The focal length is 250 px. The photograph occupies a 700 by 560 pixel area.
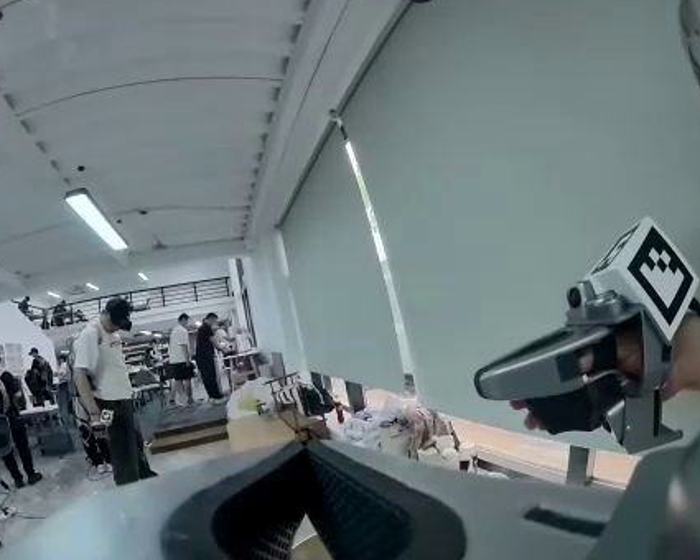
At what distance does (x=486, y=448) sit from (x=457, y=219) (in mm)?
1158

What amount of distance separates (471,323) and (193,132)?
7.402 ft

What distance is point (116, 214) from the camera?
2.014 m

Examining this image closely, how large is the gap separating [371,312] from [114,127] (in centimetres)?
226.2

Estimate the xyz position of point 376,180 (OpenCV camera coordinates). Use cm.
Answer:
(16.1, -57.5, 143.4)

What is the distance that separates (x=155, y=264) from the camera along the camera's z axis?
10.058 ft

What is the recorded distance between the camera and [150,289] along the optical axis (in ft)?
16.068

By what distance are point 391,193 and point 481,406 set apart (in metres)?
1.122

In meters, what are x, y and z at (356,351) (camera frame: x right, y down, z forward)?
(0.059, 0.528, 1.800)

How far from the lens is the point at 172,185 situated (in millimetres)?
2040

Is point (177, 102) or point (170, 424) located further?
point (170, 424)

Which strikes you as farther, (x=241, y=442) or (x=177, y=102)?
(x=241, y=442)

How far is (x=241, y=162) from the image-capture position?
217.2 cm

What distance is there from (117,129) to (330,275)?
2.010 m

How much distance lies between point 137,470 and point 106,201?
2565mm

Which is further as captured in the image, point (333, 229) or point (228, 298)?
point (228, 298)

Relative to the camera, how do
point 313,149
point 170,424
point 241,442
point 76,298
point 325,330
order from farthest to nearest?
1. point 76,298
2. point 170,424
3. point 325,330
4. point 313,149
5. point 241,442

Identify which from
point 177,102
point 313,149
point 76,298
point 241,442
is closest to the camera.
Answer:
point 177,102

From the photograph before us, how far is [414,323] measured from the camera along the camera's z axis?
1.307 metres

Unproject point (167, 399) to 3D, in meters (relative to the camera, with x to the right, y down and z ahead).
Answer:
(-3.955, 2.572, 4.066)

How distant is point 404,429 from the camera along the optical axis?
3.697 feet

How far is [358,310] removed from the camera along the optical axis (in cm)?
173.5

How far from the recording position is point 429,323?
122.1cm
